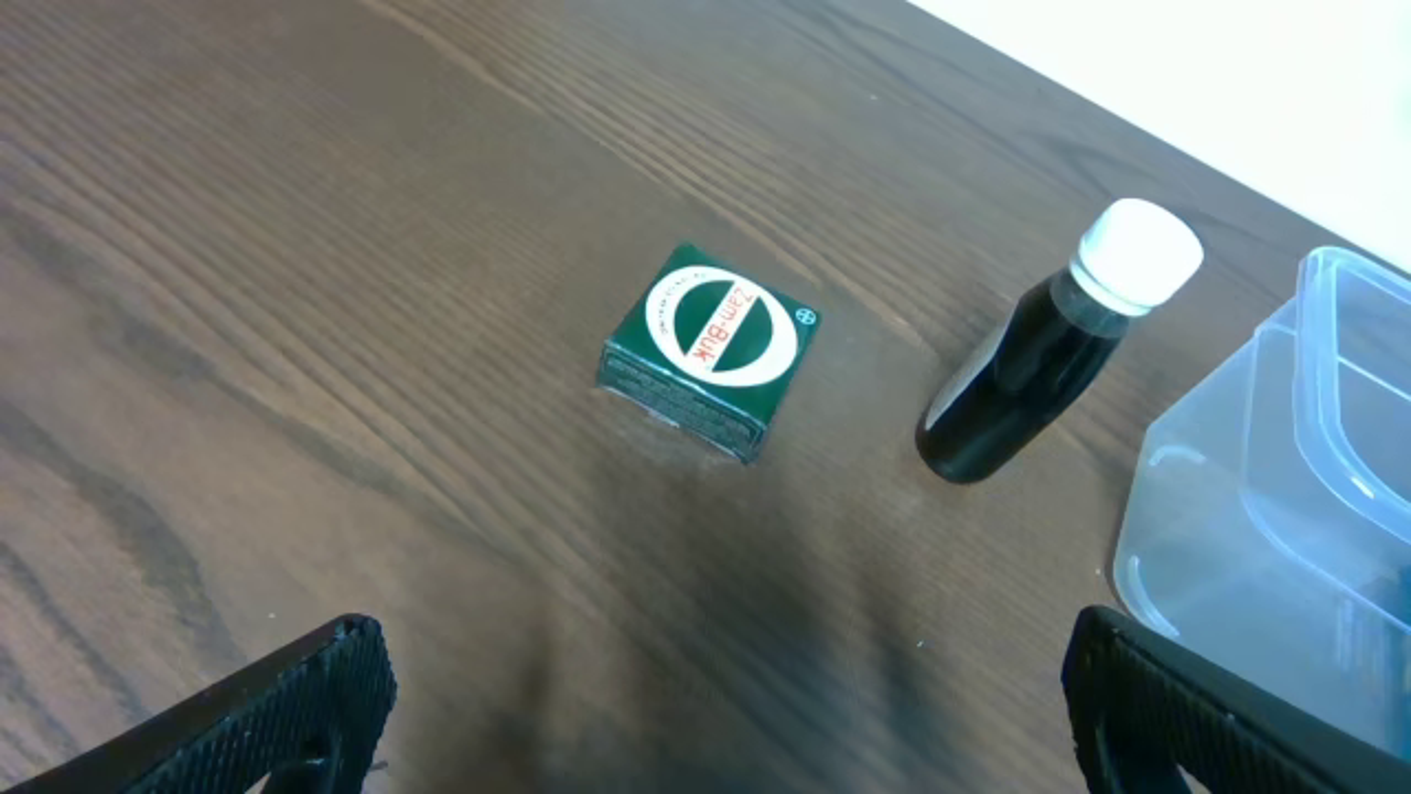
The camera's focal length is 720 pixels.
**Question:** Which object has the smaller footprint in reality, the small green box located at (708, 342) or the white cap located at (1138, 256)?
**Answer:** white cap

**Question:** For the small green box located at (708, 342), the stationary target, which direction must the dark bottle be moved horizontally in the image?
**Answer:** left

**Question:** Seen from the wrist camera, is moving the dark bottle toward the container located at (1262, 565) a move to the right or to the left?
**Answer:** right

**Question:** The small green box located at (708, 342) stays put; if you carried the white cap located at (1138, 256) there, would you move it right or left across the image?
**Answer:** left

